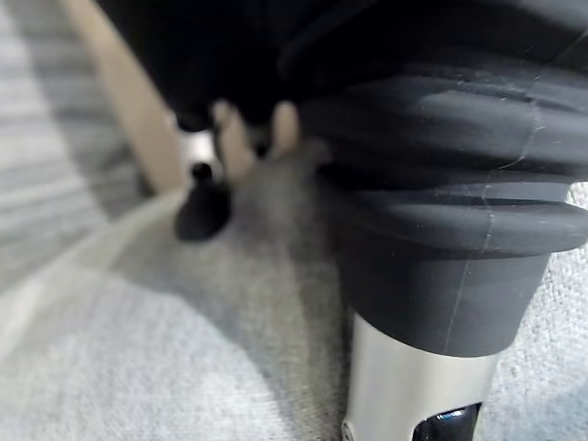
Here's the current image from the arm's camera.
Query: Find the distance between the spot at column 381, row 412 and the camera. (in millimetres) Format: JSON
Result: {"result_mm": 83}
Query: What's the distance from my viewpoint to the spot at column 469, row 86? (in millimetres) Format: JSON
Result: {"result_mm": 63}
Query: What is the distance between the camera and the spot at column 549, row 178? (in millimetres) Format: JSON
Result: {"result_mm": 67}
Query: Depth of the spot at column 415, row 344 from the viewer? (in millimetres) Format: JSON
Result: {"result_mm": 79}
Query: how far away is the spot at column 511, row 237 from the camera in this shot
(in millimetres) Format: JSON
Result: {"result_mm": 64}
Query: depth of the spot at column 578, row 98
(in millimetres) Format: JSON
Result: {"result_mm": 61}
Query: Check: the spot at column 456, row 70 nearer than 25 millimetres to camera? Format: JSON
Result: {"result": false}
